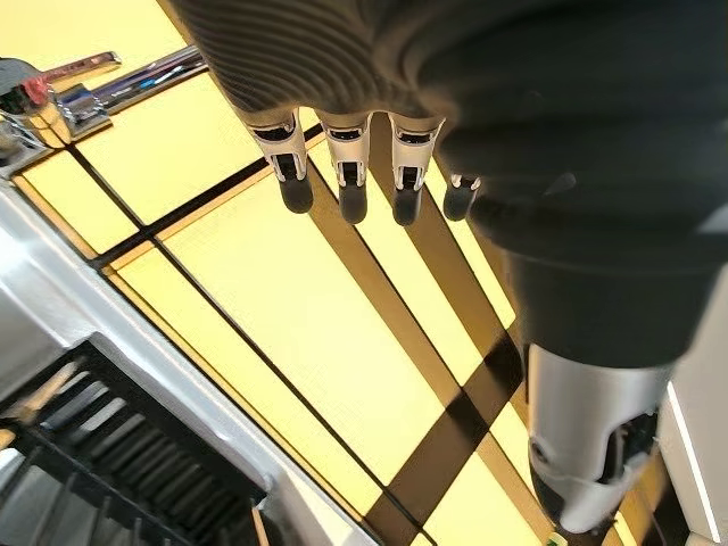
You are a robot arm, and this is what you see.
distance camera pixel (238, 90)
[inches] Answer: 3.2 inches
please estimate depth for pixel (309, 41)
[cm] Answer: 6.5 centimeters
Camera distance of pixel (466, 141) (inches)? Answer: 2.4 inches
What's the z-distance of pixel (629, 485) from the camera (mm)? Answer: 77 millimeters
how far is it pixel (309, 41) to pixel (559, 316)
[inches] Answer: 2.6 inches
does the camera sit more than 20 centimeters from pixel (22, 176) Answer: yep
